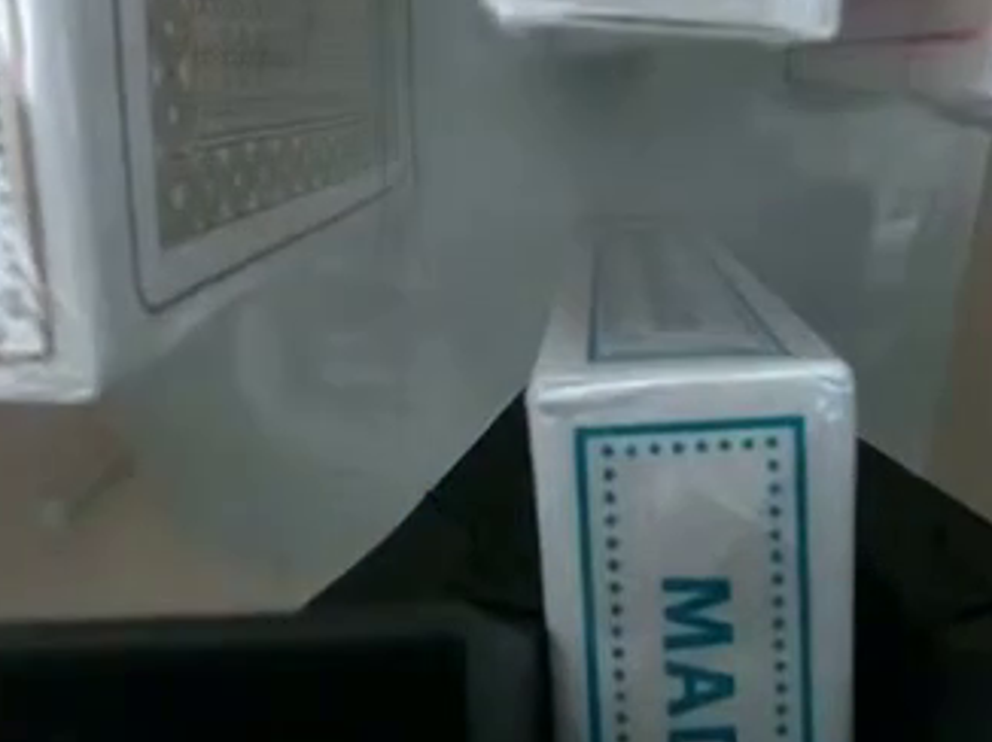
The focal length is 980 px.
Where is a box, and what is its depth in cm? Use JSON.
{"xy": [689, 393], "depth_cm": 5.7}
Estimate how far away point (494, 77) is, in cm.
13.9
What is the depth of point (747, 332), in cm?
6.7
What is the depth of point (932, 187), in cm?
13.8
